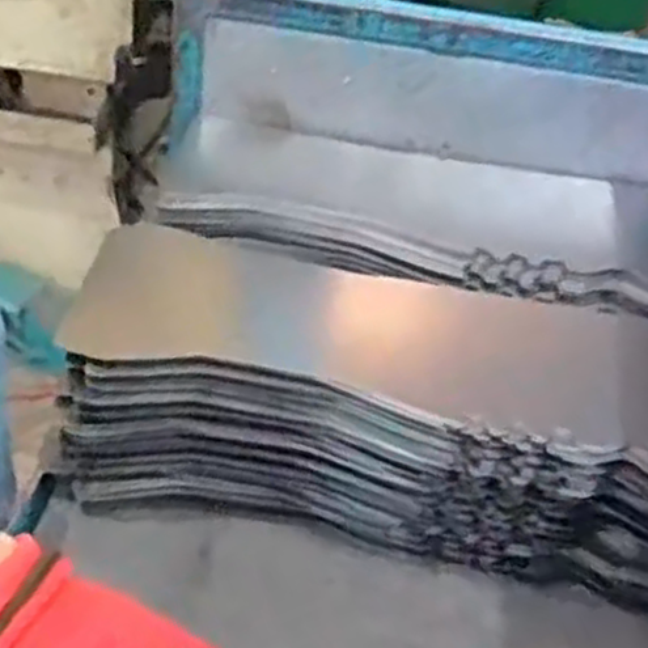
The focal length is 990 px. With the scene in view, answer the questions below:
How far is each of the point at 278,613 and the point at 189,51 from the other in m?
0.68

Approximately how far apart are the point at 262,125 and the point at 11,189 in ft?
1.80

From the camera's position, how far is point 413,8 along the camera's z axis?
1138 millimetres

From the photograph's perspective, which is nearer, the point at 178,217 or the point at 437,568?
the point at 437,568

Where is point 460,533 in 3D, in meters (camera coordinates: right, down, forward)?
(0.130, 0.200, 0.947)

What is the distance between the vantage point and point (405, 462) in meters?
0.93

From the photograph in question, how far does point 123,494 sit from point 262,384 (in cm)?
17.5

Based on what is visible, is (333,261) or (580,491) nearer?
(580,491)

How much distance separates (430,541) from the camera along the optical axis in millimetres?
956

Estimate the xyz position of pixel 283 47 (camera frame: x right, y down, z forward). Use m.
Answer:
(-0.048, -0.325, 1.175)

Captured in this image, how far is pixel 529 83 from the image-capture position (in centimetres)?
117.3

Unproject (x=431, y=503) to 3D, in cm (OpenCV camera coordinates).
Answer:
(10.2, 17.0, 94.1)

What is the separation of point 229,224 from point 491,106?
35.0cm

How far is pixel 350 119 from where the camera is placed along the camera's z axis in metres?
1.21

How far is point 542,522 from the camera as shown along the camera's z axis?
0.93m

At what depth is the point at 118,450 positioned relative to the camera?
0.94m

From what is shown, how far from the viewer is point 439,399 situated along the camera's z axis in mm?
1124

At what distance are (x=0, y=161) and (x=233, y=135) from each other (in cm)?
50.3

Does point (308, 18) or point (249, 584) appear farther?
point (308, 18)

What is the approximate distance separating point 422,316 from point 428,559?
27.1cm

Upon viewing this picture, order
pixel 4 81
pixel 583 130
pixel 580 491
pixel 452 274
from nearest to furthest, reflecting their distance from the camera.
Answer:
1. pixel 580 491
2. pixel 452 274
3. pixel 583 130
4. pixel 4 81

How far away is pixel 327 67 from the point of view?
116.9cm

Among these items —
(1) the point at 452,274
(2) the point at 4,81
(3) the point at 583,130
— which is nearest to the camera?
(1) the point at 452,274
